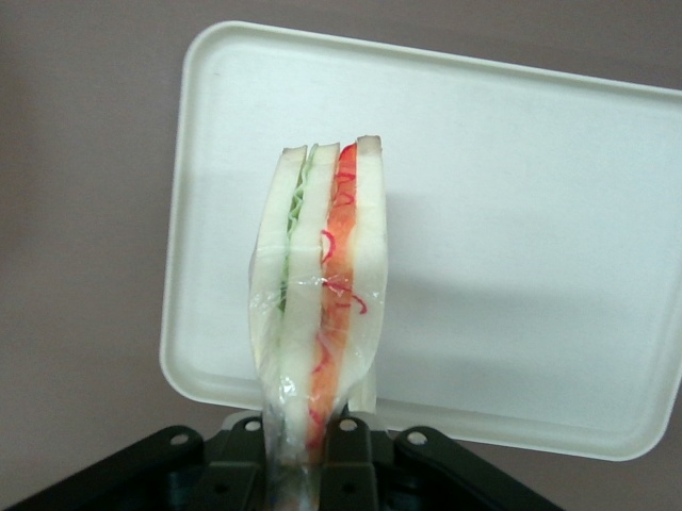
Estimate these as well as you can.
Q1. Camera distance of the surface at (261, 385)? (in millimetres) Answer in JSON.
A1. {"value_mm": 125}

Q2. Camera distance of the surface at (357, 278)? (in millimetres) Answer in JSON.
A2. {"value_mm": 129}

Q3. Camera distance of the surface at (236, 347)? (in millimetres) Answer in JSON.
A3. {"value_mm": 311}

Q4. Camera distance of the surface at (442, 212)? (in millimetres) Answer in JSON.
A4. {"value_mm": 292}

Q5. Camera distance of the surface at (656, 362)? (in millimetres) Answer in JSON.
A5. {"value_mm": 308}

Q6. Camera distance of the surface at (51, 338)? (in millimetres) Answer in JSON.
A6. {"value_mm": 314}

